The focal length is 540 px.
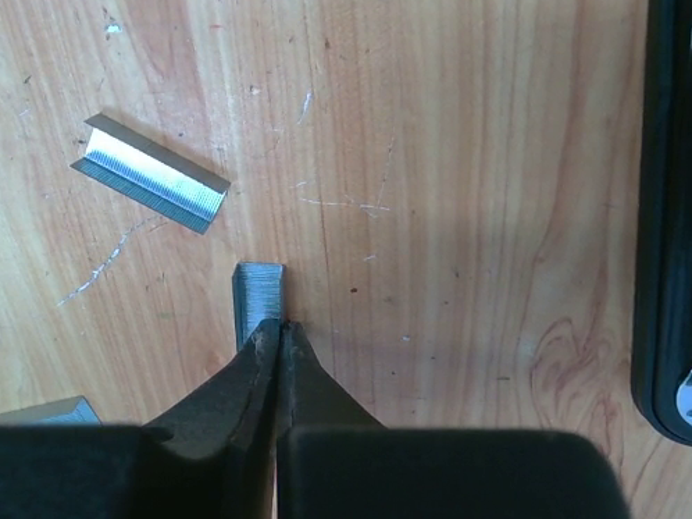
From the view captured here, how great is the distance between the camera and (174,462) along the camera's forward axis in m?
0.040

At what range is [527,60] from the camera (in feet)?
0.382

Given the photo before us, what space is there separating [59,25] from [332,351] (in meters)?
0.106

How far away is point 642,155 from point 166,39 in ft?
0.357

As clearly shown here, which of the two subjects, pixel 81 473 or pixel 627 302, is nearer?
pixel 81 473

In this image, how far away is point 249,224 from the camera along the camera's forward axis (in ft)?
0.449

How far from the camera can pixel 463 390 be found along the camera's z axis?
158mm

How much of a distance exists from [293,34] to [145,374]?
0.355 ft

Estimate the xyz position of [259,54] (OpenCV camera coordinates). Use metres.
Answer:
(-0.019, -0.045, 0.118)

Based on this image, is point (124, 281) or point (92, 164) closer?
point (92, 164)

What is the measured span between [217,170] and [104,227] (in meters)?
0.036

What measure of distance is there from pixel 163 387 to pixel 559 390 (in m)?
0.117

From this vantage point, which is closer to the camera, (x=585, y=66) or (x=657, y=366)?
(x=585, y=66)

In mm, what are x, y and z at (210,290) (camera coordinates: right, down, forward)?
(-37, 8, 147)

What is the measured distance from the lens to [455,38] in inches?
4.53

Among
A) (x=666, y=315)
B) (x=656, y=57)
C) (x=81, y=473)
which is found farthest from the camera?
(x=666, y=315)

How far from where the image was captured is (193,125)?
126mm

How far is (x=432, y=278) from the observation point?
142 millimetres

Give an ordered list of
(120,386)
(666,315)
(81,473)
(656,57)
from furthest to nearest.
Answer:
(120,386), (666,315), (656,57), (81,473)

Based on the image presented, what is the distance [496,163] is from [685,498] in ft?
0.418

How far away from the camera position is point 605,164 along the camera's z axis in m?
0.126

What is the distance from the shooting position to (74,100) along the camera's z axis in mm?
124

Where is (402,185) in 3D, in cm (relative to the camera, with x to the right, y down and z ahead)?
(1.3, -1.8, 13.0)
